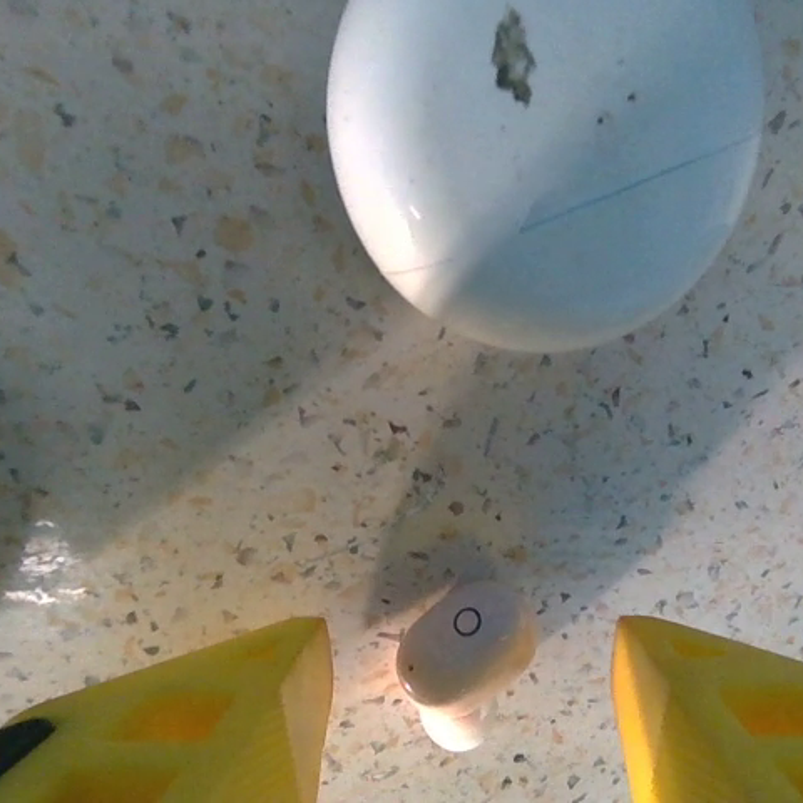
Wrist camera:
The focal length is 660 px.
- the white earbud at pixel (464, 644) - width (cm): 1.8
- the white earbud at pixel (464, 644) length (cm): 2.6
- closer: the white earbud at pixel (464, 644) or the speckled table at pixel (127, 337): speckled table
